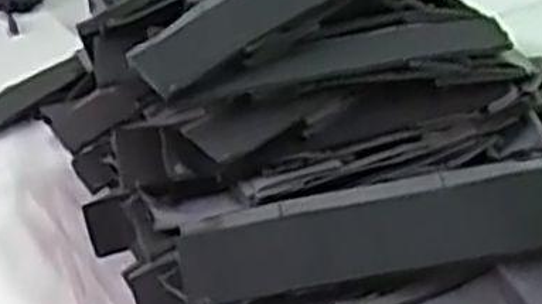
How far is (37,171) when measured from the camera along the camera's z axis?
0.755 m

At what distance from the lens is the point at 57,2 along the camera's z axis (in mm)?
967

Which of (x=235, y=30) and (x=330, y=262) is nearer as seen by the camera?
(x=330, y=262)

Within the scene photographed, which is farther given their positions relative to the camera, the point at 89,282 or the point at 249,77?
the point at 89,282

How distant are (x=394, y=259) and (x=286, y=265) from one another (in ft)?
0.171

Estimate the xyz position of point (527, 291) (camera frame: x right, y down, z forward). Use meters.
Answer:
(0.123, 0.068, 0.498)

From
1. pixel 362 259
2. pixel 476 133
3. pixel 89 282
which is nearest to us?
pixel 362 259

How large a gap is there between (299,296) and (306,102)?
10.6 cm

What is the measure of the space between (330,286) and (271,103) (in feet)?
0.345

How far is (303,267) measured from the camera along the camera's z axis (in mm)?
500

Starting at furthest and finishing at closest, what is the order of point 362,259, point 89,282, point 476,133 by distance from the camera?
1. point 89,282
2. point 476,133
3. point 362,259

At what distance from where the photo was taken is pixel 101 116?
655 millimetres

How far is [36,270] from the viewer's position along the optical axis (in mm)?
637

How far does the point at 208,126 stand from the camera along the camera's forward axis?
55.0 cm

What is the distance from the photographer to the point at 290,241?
507mm

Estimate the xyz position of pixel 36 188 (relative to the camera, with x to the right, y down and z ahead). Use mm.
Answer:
(-167, 26, 723)

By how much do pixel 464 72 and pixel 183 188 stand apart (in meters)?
0.163

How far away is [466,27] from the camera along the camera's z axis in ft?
1.823

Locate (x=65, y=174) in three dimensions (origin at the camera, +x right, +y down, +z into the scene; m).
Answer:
(-0.145, 0.016, 0.721)

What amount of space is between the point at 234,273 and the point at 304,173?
0.227 ft

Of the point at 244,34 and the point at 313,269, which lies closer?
the point at 313,269

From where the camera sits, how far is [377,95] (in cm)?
54.6

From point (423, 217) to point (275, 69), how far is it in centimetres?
11.9
